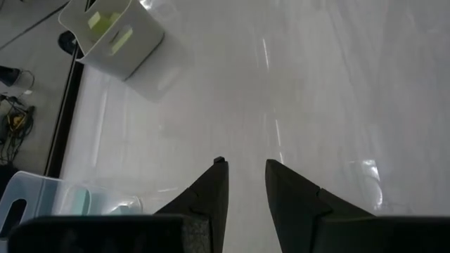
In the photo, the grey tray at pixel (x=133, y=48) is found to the left of the gripper.
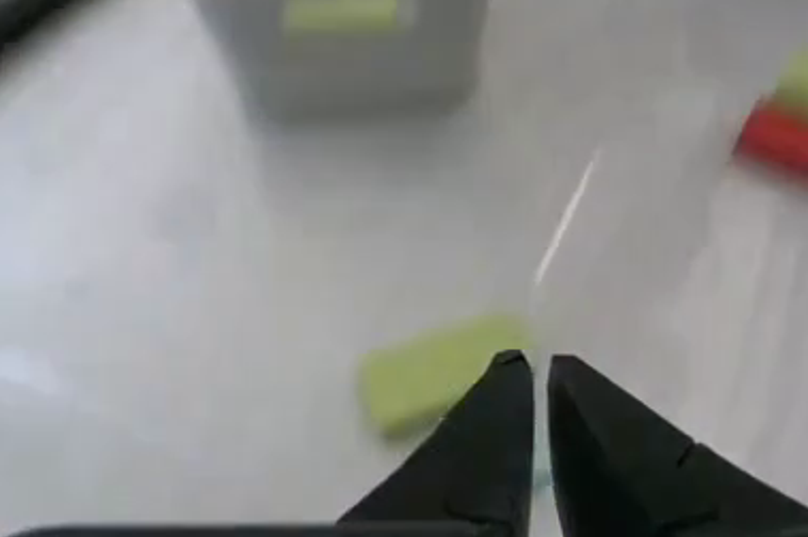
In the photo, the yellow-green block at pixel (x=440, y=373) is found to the left of the gripper.
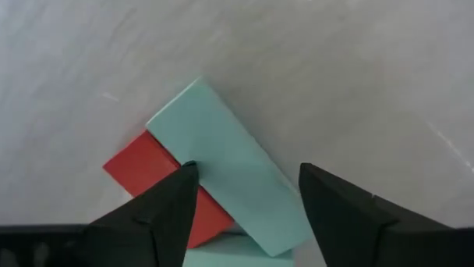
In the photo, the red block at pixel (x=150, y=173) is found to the left of the gripper.
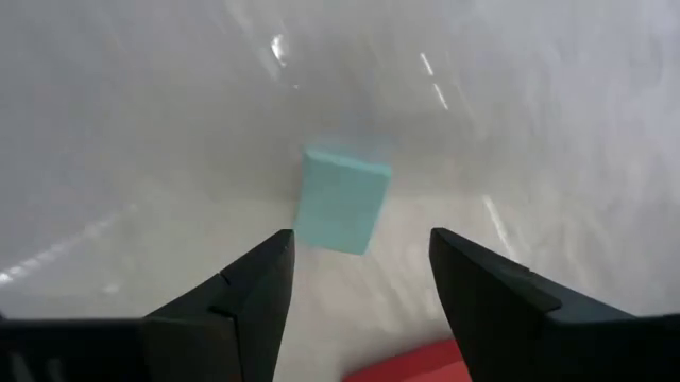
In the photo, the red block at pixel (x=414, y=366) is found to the right of the gripper.
